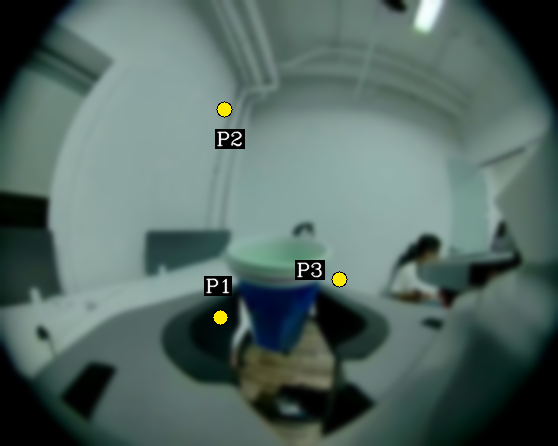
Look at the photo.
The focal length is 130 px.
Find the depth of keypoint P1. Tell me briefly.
The range from the camera to keypoint P1 is 0.08 meters.
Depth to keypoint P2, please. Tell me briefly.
Seen from the camera, keypoint P2 lies at a depth of 1.03 meters.
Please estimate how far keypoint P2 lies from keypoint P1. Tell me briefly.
The vector from keypoint P2 to keypoint P1 has a length of 1.62 meters.
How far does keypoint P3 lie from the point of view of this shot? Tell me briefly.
The distance from the camera to keypoint P3 is 1.31 meters.
